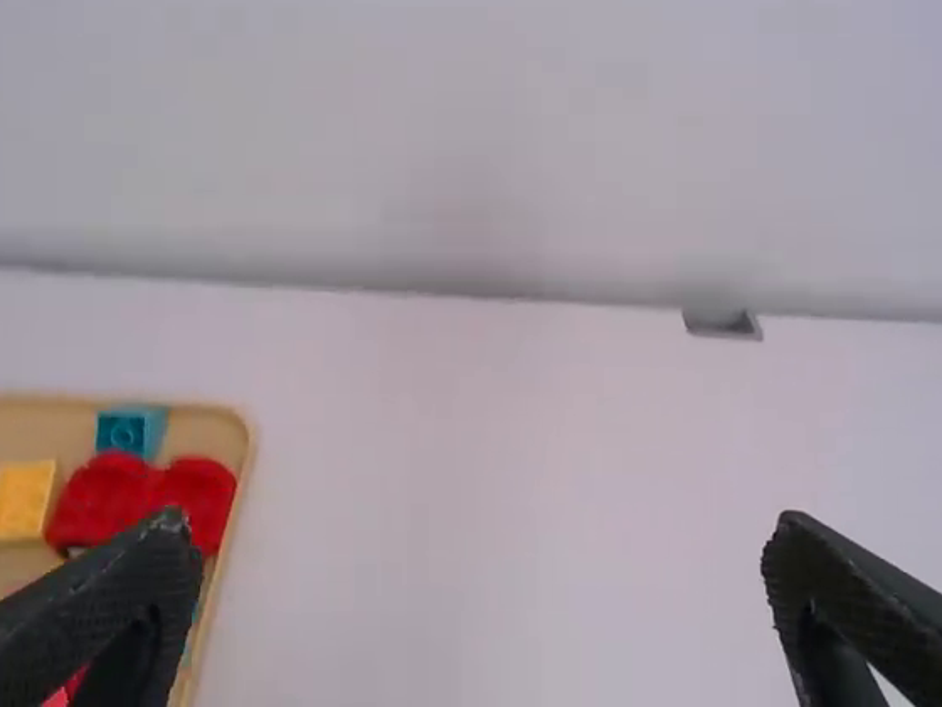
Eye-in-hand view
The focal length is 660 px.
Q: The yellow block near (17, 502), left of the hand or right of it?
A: left
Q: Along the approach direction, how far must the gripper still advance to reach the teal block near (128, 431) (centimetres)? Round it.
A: 26 centimetres
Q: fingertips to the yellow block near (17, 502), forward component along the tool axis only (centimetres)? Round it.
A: 22 centimetres
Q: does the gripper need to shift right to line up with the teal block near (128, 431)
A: no
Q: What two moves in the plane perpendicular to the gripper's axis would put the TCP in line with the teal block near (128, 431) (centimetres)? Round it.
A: 22 centimetres to the left, 18 centimetres down
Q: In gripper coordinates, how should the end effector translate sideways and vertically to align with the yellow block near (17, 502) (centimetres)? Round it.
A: 27 centimetres to the left, 19 centimetres down
